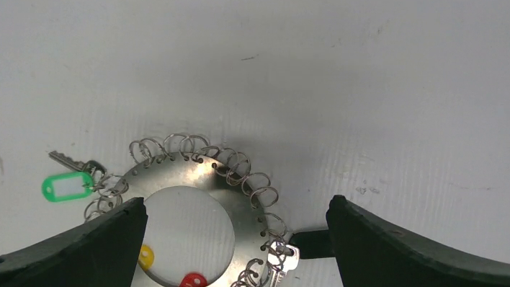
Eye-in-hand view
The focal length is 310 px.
In a copy of this image mirrored left-to-right, is the red key near (194, 281) to the left or right of the green-tagged key near (65, 186)? Format: JSON
=> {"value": "left"}
Would the left-right distance between the red key near (194, 281) and the green-tagged key near (65, 186) start shrinking if the red key near (194, 281) rolled toward the left of the picture? Format: JSON
=> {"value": "yes"}
